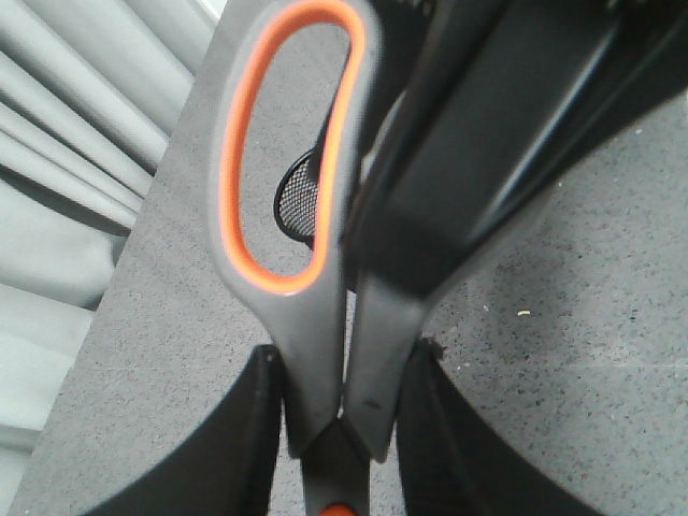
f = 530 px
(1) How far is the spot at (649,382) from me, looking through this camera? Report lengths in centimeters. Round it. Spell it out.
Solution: Thirty-one centimetres.
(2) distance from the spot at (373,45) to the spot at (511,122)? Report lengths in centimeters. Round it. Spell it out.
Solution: Four centimetres.
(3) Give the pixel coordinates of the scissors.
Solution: (296,203)
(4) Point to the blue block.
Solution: Can't see any blue block.
